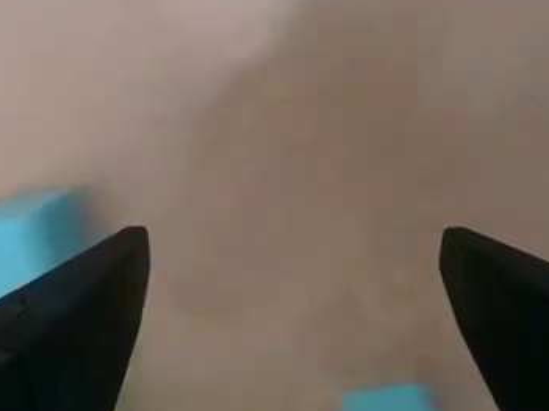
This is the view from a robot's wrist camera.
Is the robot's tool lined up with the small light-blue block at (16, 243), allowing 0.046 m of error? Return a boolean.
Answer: False
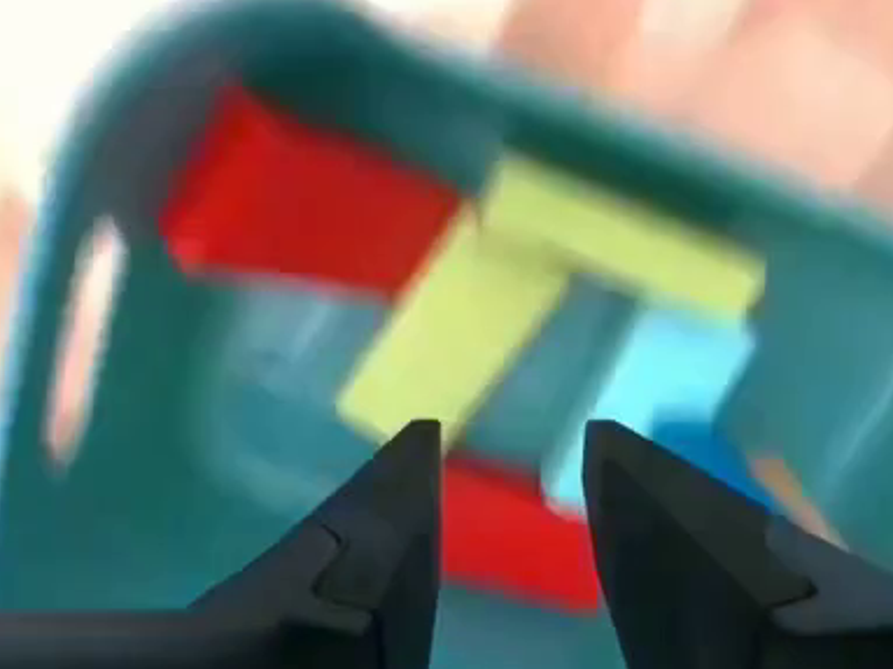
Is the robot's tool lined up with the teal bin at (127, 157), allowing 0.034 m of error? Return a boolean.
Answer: False
